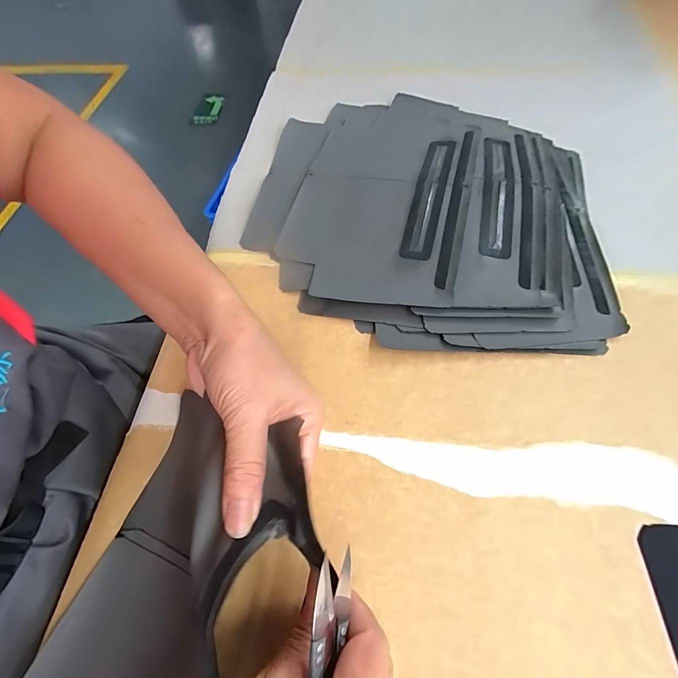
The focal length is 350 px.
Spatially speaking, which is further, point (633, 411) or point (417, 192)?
point (417, 192)

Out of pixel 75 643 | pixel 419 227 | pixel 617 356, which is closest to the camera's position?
pixel 75 643

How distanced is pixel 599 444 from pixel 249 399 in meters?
0.242

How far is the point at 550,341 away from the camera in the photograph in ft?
0.919

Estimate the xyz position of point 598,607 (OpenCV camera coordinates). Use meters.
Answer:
(0.151, 0.157, 0.205)

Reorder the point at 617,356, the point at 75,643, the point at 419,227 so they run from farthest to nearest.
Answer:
the point at 419,227 > the point at 617,356 > the point at 75,643

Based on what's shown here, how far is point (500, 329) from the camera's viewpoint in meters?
0.285

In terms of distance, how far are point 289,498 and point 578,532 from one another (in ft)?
0.605

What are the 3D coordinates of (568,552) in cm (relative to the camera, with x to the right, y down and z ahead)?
(14.3, 13.3, 21.8)

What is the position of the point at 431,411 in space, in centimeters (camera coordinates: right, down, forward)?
(7.0, 5.5, 26.5)

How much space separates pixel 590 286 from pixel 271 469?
0.974 feet

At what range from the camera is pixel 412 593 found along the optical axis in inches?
8.42

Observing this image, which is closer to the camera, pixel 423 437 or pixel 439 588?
pixel 439 588

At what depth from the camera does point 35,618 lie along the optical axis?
0.729 feet

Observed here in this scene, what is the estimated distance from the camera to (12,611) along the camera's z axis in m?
0.218

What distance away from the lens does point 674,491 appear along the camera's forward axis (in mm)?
228

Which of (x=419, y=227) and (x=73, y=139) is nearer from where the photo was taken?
(x=73, y=139)

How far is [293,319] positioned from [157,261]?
119 millimetres

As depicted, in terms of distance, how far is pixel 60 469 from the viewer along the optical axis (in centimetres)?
26.0

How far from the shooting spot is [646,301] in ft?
0.969

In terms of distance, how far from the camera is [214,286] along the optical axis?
22.1cm

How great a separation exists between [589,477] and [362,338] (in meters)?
0.186

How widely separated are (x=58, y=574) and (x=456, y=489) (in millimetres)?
274
